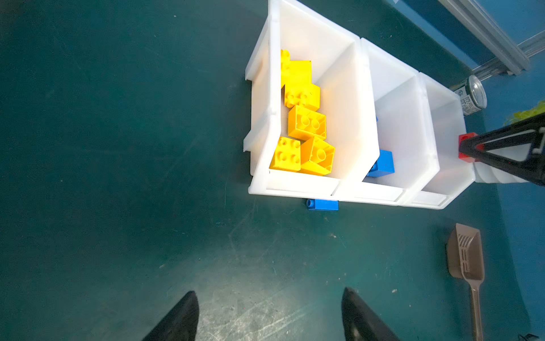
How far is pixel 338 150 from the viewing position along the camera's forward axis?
0.233 m

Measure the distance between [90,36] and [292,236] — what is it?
0.914ft

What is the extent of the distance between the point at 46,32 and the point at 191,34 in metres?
0.124

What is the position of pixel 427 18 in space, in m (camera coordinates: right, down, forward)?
(0.405, -0.394, 0.490)

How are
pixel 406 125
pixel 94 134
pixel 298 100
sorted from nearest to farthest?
pixel 94 134 → pixel 298 100 → pixel 406 125

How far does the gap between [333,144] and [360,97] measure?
56 mm

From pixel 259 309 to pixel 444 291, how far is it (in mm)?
365

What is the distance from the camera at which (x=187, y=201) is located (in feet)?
0.625

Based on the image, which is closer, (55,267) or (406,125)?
(55,267)

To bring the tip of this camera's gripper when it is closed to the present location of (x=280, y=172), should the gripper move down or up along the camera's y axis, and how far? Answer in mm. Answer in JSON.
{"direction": "up", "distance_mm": 61}

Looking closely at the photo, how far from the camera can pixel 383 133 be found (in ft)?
1.018

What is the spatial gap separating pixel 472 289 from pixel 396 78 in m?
0.384

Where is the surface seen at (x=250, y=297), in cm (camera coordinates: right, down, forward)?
(-2.1, 11.2, 20.0)

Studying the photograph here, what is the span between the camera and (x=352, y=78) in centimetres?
22.4

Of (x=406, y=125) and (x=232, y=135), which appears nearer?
(x=232, y=135)

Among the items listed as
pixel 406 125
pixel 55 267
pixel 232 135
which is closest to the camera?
pixel 55 267

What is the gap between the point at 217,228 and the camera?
0.649 feet

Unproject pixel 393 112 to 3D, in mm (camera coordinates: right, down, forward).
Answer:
(194, -104, 299)

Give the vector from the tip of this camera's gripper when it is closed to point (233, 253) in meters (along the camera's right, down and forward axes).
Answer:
(-0.037, 0.018, 0.106)

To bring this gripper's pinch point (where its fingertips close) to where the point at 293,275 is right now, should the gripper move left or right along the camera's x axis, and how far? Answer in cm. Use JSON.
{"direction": "right", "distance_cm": 2.8}

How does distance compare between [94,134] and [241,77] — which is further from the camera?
[241,77]

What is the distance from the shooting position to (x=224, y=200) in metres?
0.206

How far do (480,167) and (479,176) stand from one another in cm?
2.9

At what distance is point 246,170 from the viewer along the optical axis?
222mm

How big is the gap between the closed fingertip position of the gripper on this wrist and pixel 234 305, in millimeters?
122

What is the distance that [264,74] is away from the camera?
0.193 metres

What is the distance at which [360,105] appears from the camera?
213 mm
